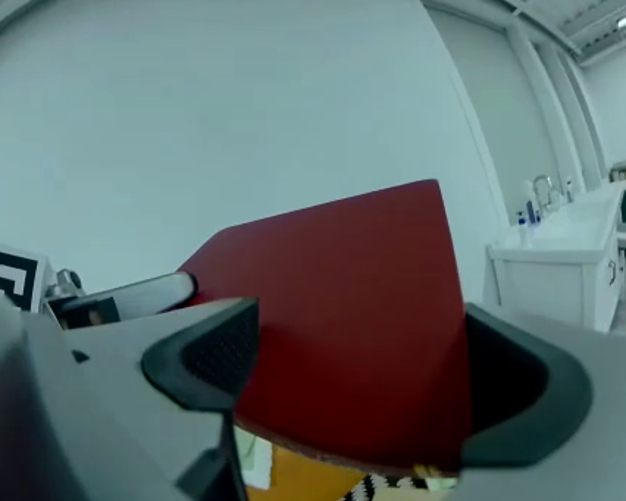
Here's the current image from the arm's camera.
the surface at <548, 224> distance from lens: 29.5 in
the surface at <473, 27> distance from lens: 36.9 in
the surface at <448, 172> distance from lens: 31.2 in
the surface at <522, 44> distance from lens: 36.9 in
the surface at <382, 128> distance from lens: 28.5 in
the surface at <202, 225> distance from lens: 26.0 in
